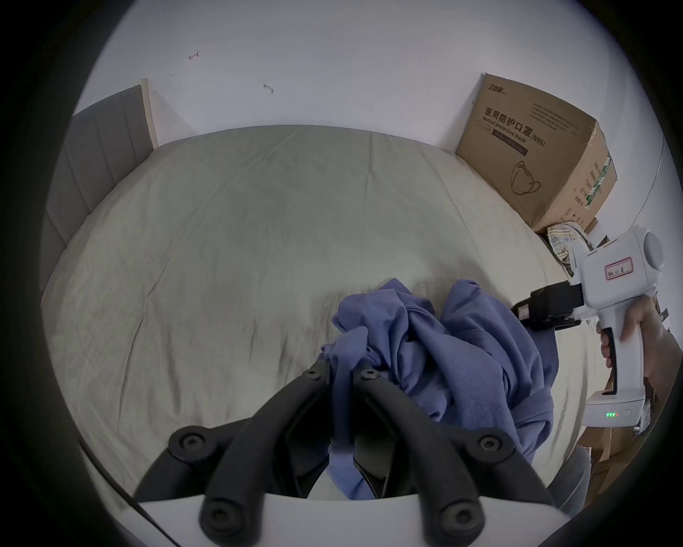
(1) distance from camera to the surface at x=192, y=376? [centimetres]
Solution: Roughly 14.4 cm.
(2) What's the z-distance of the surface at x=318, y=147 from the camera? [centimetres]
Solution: Roughly 49.9 cm.
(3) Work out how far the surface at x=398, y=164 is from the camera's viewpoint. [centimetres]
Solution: Roughly 49.8 cm.
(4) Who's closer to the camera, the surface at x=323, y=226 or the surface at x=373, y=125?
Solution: The surface at x=323, y=226.
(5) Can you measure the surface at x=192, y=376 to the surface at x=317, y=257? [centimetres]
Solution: Roughly 19.8 cm.
